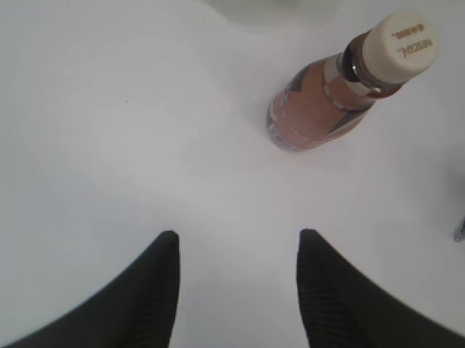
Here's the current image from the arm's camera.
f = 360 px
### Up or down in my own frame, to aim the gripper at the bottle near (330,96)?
up

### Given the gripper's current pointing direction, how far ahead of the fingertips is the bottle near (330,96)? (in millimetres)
114

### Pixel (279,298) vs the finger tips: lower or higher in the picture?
lower

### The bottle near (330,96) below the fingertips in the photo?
no

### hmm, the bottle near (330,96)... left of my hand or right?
right

